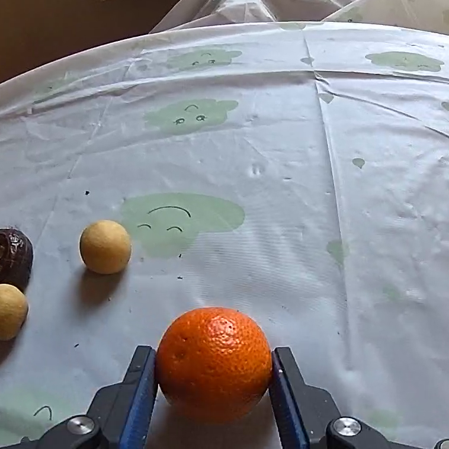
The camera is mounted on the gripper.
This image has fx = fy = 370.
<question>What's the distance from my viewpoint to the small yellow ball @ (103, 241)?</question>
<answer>6 inches</answer>
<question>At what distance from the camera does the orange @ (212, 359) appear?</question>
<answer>4 inches</answer>
